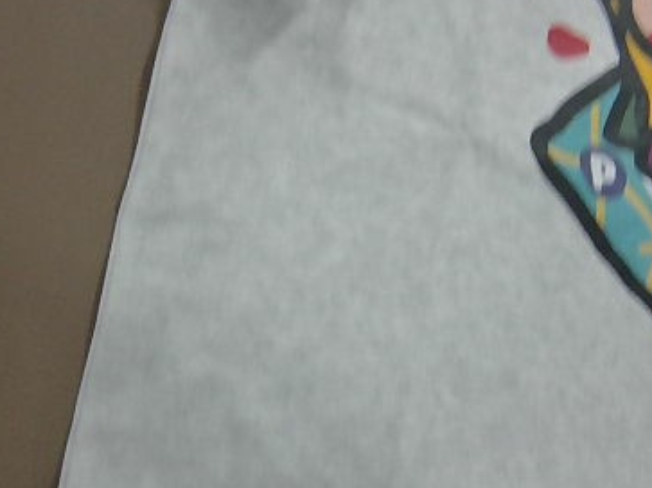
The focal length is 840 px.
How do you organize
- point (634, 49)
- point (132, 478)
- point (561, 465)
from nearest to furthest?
point (132, 478), point (561, 465), point (634, 49)

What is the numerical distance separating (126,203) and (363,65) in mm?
106

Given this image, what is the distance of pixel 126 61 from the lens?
0.981ft

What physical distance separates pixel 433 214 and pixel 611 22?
0.133 meters

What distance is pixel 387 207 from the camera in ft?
1.063

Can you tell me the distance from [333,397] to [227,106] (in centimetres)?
11.4

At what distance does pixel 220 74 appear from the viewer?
310 mm

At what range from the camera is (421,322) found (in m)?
0.321

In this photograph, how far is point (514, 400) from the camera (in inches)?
12.97

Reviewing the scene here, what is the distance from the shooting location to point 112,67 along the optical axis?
297mm

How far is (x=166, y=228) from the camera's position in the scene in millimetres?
296

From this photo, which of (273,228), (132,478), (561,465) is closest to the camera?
(132,478)

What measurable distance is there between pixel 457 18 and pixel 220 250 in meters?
0.141

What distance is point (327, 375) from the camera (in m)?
0.304

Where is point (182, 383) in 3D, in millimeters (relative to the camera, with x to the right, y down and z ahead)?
(-49, 48, 289)

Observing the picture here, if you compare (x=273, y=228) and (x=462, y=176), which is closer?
(x=273, y=228)

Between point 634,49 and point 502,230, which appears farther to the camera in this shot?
point 634,49

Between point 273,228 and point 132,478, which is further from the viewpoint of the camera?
point 273,228

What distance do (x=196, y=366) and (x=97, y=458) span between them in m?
0.043

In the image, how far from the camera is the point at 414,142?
1.084ft

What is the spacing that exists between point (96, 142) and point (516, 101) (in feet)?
0.567

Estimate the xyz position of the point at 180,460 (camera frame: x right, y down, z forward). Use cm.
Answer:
(-4.9, 7.3, 28.6)

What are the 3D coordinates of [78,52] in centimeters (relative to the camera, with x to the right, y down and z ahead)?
(-8.8, -6.8, 29.3)
